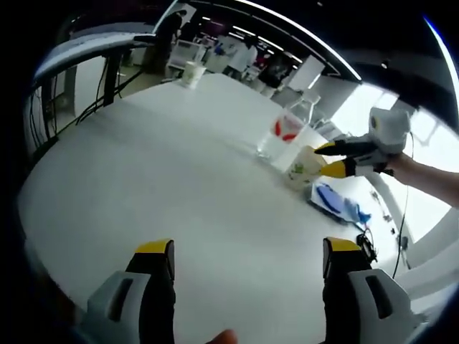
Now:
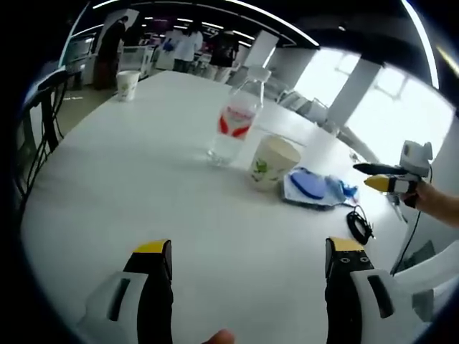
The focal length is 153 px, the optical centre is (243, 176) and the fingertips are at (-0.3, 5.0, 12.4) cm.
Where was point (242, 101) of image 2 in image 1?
[294, 114]
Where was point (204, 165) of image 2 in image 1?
[251, 159]
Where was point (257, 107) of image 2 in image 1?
[306, 121]
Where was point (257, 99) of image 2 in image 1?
[307, 116]
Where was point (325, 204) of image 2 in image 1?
[342, 217]
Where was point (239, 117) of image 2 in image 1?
[291, 126]
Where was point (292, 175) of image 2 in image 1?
[318, 187]
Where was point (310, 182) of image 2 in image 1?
[332, 197]
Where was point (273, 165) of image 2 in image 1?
[308, 168]
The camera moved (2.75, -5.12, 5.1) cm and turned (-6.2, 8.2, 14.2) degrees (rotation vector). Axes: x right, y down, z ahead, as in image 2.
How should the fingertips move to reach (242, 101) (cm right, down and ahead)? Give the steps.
Match in image 1: (294, 114)
Lens distortion: too large to triangulate
Depth ≈ 19.0 cm
Right of the camera ≈ -0.2 cm
Down from the camera ≈ -10.3 cm
Offset = (right, down, depth) - fingertips = (-0.2, -10.3, 19.0) - (-0.3, 5.0, 12.4) = (0.1, -15.3, 6.6) cm
Is that point where the fingertips would close? no
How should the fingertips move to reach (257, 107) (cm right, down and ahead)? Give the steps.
Match in image 1: (306, 121)
Lens distortion: too large to triangulate
Depth ≈ 20.2 cm
Right of the camera ≈ 2.0 cm
Down from the camera ≈ -10.0 cm
Offset = (right, down, depth) - fingertips = (2.0, -10.0, 20.2) - (-0.3, 5.0, 12.4) = (2.3, -15.0, 7.8) cm
Is that point where the fingertips would close? no
